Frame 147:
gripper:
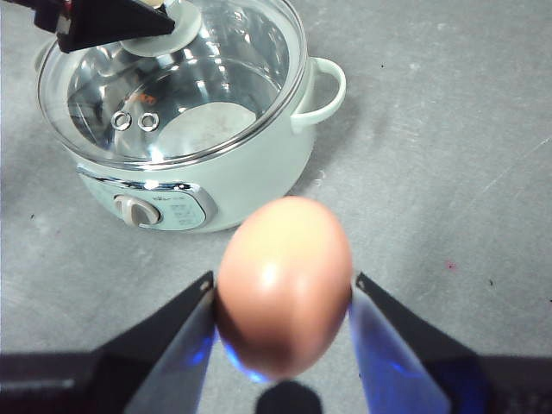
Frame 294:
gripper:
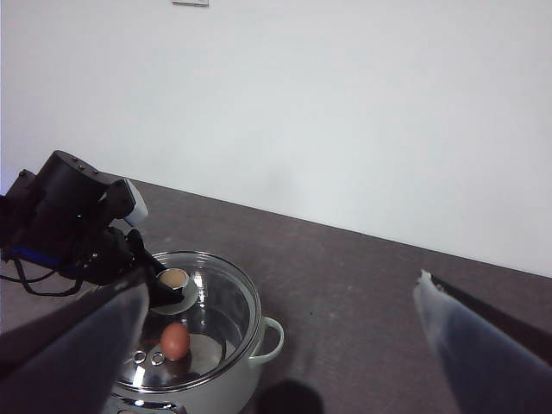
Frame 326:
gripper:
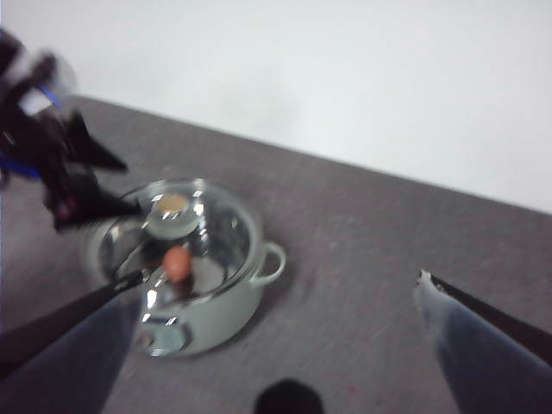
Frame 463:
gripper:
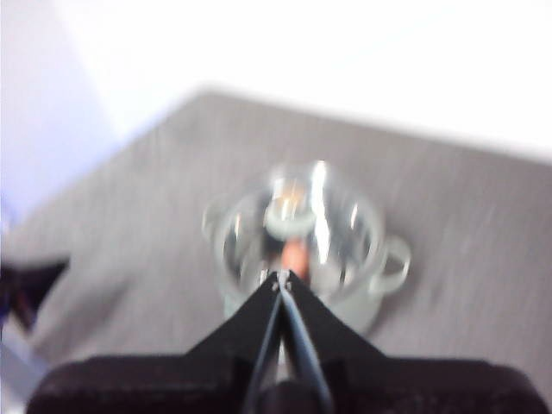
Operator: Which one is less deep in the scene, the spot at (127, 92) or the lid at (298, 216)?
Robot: lid at (298, 216)
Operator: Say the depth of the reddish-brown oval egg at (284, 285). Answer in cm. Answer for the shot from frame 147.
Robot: 10.4
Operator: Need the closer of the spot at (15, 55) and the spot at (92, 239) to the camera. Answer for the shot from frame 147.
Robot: spot at (92, 239)
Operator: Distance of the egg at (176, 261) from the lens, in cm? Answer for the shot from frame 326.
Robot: 53.9
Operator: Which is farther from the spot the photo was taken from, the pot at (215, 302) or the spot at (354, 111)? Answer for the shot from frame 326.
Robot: spot at (354, 111)
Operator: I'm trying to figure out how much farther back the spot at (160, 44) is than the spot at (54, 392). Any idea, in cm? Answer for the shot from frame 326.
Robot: 81.8
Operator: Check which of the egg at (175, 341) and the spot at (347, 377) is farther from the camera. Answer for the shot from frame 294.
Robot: spot at (347, 377)
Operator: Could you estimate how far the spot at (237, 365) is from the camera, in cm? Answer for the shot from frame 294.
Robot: 48.6
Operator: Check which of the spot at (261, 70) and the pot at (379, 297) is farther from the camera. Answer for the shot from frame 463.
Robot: spot at (261, 70)
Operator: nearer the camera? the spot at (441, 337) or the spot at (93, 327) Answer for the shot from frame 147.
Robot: spot at (441, 337)
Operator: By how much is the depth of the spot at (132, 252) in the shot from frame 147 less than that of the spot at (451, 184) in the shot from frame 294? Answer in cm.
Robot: 39.6
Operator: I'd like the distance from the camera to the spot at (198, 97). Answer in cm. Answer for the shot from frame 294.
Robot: 89.7
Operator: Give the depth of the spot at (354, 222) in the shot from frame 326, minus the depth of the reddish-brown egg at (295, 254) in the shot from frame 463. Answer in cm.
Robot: 23.6
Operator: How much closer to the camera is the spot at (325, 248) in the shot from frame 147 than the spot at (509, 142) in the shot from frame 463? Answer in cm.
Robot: 67.4
